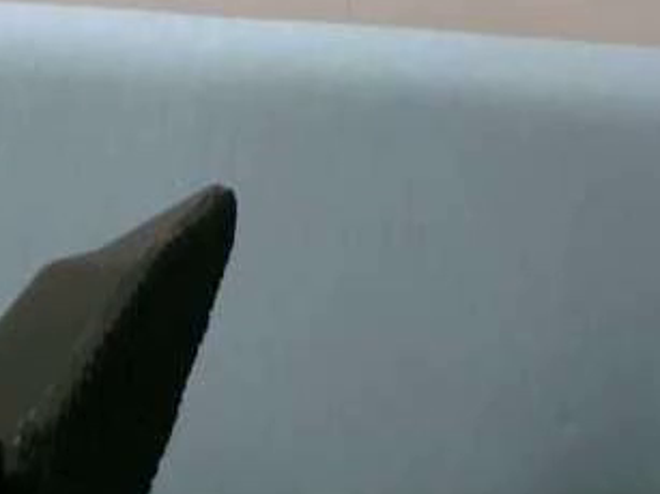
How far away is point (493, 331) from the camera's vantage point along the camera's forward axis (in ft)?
1.221

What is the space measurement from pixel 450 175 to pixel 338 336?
8.7 centimetres

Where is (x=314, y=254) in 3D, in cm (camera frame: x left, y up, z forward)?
(0.6, -0.3, 36.7)

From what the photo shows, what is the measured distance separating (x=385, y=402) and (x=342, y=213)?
3.30 inches

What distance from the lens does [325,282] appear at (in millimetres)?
370

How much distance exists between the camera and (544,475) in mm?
397

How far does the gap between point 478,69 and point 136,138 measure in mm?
171

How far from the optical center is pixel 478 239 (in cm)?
36.1

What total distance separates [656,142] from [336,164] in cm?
17.0

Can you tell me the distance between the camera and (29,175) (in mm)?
366

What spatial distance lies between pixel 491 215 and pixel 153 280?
0.915 feet

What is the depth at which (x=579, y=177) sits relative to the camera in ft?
1.155

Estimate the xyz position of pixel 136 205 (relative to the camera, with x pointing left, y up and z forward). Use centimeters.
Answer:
(9.3, 1.6, 36.7)

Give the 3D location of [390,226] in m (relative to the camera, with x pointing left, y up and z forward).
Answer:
(-0.032, 0.008, 0.362)

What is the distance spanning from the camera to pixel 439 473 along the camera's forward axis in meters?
0.398

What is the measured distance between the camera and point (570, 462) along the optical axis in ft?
1.291

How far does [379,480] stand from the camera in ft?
1.316

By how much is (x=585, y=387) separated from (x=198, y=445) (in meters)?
0.215
